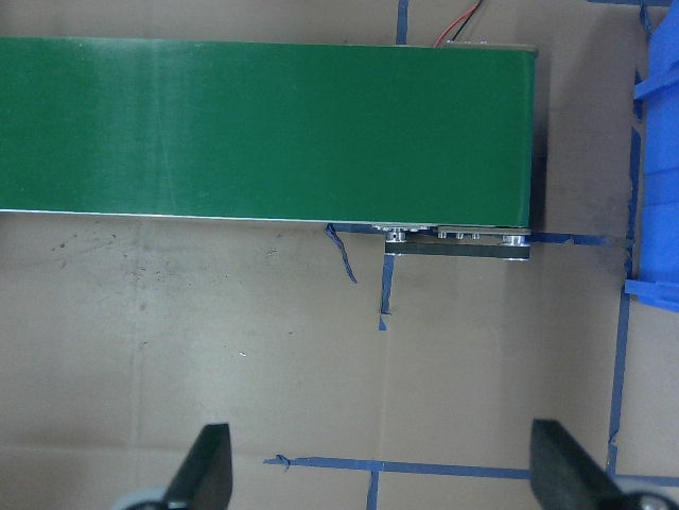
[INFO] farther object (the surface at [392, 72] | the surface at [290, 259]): the surface at [290, 259]
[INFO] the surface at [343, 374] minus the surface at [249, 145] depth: 0.076 m
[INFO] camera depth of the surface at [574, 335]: 0.492 m
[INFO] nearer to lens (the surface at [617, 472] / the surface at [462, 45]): the surface at [462, 45]
